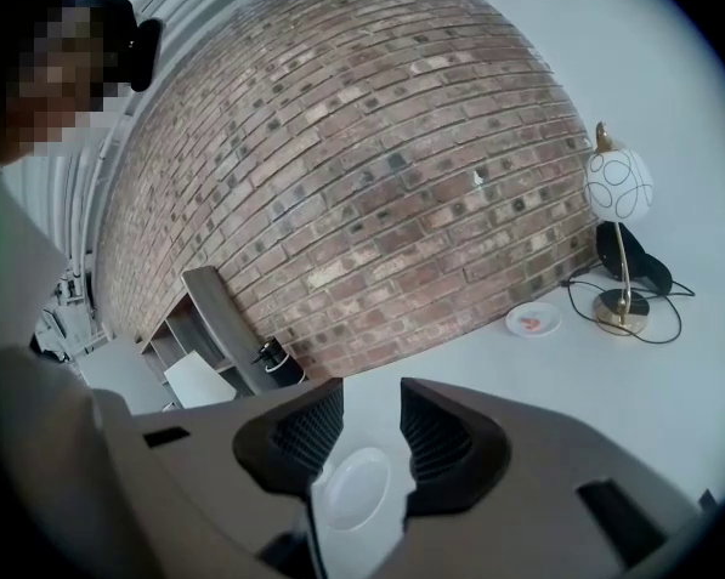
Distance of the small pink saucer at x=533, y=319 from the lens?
roughly 37.6 centimetres
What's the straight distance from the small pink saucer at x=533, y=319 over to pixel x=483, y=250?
roughly 23.4 centimetres
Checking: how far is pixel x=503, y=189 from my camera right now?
roughly 37.1 centimetres
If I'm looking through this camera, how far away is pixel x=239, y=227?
roughly 50.6 centimetres
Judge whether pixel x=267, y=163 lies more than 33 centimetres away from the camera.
yes
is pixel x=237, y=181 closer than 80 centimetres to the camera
yes
